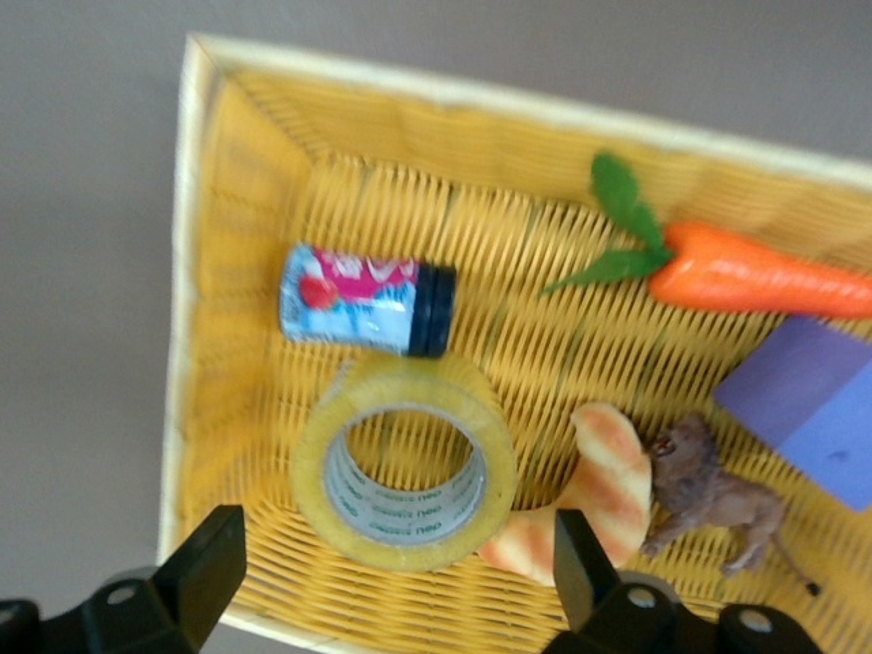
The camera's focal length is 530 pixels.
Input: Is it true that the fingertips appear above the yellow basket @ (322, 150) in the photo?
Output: No.
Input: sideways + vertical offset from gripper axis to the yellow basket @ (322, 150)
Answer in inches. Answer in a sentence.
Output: Move 2 inches left and 5 inches up.
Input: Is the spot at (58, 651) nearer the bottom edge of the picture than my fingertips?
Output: Yes.
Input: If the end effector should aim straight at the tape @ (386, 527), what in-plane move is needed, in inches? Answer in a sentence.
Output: Go 1 inch left and 2 inches down.
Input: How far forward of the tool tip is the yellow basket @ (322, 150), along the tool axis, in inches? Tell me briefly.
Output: Close to 4 inches.
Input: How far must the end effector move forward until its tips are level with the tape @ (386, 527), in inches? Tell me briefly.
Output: Around 4 inches forward.
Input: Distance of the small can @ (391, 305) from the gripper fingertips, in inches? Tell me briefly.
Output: 4 inches away.
